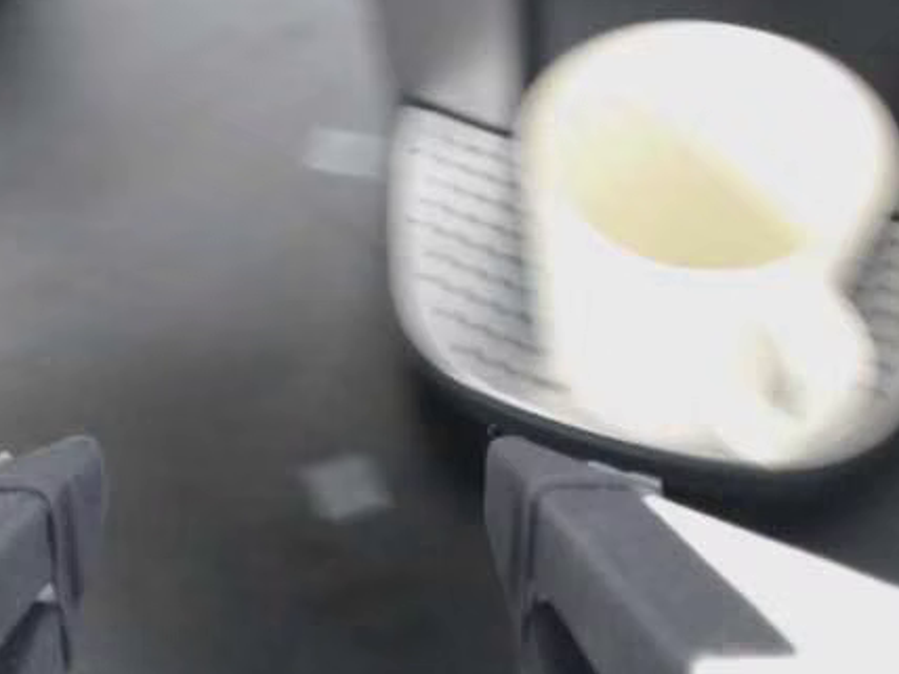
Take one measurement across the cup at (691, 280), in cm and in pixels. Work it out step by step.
Real size ≈ 11.1 cm
Endpoints: (667, 446), (729, 25)
Apparent size = √((729 - 667)² + (446 - 25)²) = 426 px
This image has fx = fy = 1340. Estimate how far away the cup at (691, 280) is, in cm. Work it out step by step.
Depth = focal length × real size / apparent size = 1340 × 11.1 / 426 = 34.9 cm
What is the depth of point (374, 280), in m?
0.45
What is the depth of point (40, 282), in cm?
46.9
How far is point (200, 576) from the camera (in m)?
0.40
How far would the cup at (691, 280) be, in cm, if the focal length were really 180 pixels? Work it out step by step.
Depth = focal length × real size / apparent size = 180 × 11.1 / 426 = 4.7 cm
